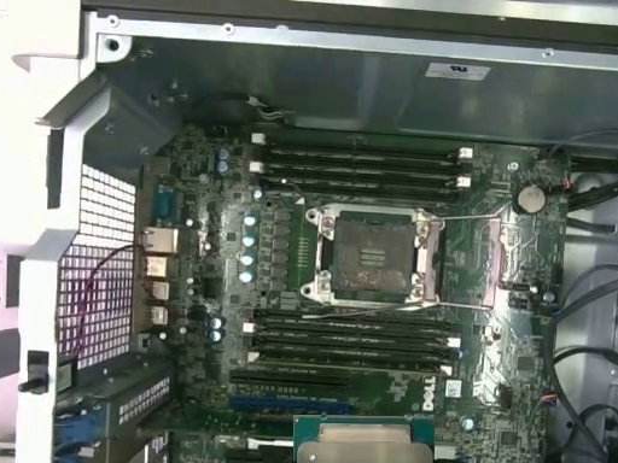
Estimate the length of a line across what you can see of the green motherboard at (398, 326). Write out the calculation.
Actual size ≈ 28.6 cm
Opposite edges: (161, 323), (544, 328)
Size in the image = √((544 − 161)² + (328 − 323)²) = 383 px
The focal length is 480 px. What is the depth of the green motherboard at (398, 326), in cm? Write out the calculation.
Distance from the camera = focal length × actual size / size in the image = 480 × 28.6 / 383 = 35.8 cm
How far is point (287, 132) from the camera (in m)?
0.353
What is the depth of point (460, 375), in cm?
36.4
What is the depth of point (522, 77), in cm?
24.2
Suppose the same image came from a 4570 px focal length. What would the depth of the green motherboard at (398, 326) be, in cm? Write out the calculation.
Distance from the camera = focal length × actual size / size in the image = 4570 × 28.6 / 383 = 341.3 cm
